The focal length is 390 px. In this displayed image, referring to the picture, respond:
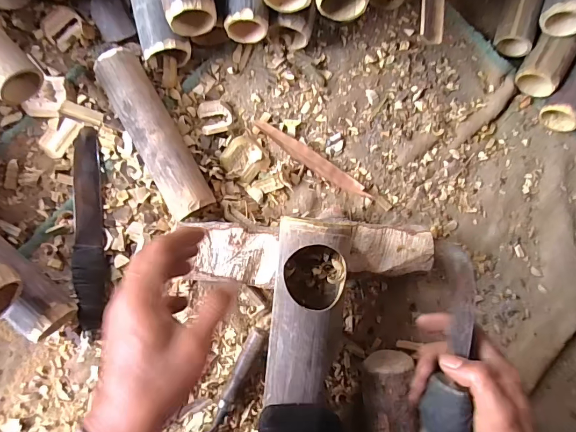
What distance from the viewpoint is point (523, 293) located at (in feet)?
1.89

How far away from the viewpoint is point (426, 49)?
22.99 inches

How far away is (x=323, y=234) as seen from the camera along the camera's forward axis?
420mm

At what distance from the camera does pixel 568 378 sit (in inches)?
22.75

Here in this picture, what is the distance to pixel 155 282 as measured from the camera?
27.3 centimetres

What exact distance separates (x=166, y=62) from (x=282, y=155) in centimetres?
19.8

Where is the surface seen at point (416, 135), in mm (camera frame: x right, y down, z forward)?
(190, -118, 575)

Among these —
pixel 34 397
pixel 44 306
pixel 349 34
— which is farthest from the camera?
pixel 349 34

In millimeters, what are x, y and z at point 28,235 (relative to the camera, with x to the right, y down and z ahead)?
(-332, 24, 500)

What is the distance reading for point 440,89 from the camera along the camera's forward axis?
58.1cm

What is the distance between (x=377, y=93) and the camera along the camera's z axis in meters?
0.57

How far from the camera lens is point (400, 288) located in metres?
0.55

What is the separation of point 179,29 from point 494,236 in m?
0.52

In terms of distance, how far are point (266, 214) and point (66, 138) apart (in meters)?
0.28

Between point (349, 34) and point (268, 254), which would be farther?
point (349, 34)

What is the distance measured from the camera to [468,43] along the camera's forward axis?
593 millimetres

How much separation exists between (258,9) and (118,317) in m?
0.39

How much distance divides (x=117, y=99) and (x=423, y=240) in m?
0.42

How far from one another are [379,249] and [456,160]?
19.4cm

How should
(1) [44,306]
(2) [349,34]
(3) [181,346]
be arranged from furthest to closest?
(2) [349,34] → (1) [44,306] → (3) [181,346]

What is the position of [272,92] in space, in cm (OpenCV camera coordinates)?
(-2.2, -17.5, 55.3)

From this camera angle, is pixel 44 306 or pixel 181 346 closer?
pixel 181 346
